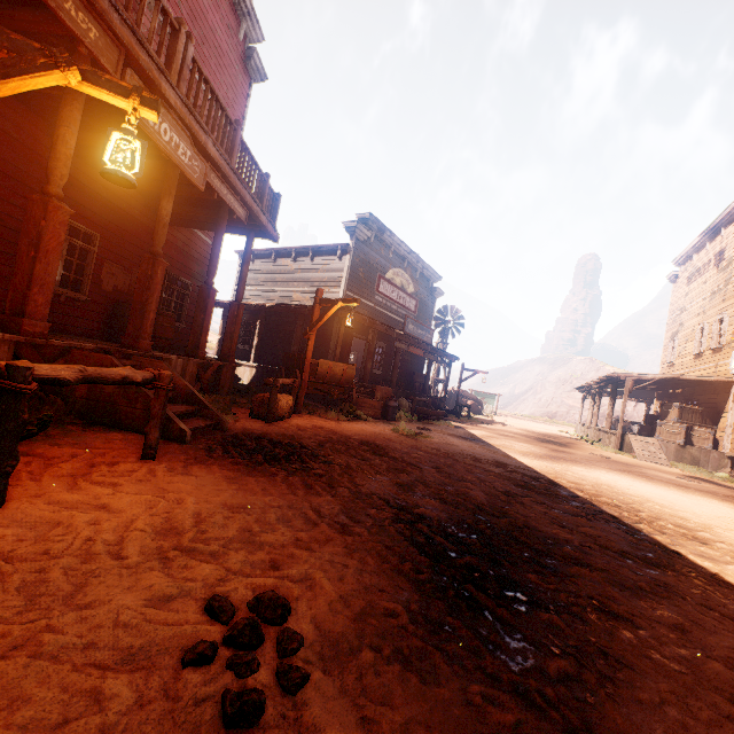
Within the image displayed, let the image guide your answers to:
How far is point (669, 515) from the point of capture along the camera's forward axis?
5711 millimetres

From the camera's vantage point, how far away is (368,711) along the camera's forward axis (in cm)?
136

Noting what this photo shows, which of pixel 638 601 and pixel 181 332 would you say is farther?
pixel 181 332

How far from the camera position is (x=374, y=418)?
1213 cm

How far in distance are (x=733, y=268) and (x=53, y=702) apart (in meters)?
25.2

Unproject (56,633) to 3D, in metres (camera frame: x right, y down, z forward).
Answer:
(-1.21, 1.04, 1.43)

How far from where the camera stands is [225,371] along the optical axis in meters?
9.65

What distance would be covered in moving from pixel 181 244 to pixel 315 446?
8.99m

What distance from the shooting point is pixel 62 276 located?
45.6 ft

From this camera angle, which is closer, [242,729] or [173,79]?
[242,729]

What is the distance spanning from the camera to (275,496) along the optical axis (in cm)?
342

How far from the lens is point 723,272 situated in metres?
18.3

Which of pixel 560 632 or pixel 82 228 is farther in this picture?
pixel 82 228

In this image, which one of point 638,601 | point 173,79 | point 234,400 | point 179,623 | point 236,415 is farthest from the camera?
point 234,400

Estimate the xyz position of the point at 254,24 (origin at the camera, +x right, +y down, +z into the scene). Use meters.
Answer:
(-3.94, -11.93, 12.79)

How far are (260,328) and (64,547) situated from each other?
1540cm

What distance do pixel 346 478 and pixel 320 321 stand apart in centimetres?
554

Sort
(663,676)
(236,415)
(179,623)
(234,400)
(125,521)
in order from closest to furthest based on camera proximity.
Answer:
(179,623)
(663,676)
(125,521)
(236,415)
(234,400)

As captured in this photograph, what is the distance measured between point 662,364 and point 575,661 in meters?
29.4

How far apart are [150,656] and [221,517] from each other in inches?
51.4

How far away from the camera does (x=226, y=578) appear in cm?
199

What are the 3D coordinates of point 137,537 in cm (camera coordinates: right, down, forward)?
(-139, 103, 222)

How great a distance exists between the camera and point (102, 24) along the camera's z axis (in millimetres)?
4086
